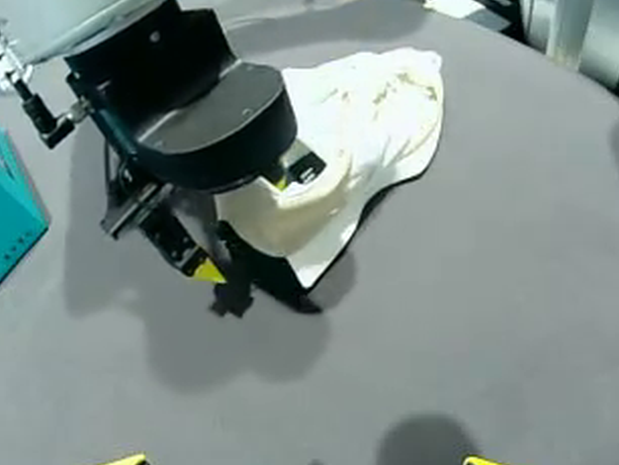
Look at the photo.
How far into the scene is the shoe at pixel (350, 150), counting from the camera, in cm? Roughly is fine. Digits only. 33
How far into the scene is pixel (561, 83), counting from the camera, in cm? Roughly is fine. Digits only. 44
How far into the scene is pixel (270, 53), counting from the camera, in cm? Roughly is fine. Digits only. 56
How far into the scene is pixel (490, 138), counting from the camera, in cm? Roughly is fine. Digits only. 41
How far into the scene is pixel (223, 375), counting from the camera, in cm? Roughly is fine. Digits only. 32
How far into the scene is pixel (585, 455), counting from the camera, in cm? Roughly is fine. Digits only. 23
